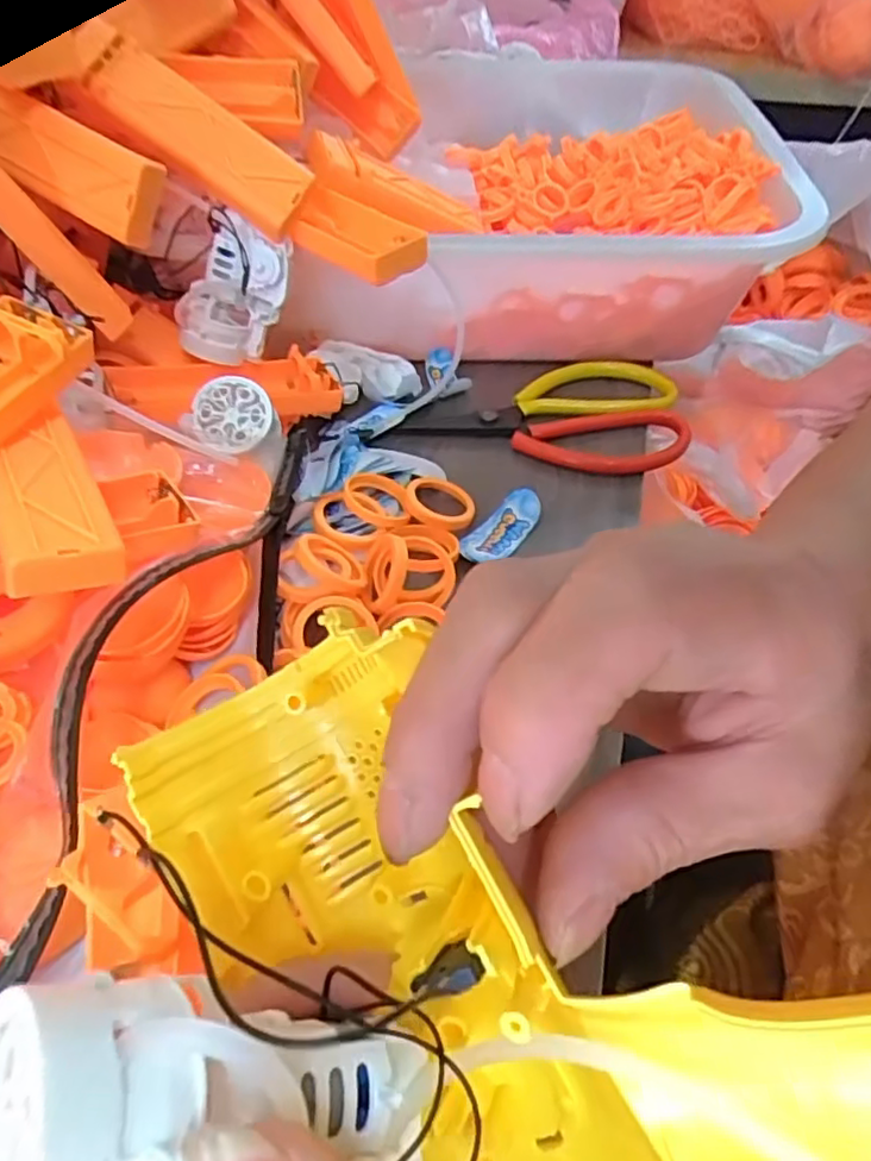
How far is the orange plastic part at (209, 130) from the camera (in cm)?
30.9
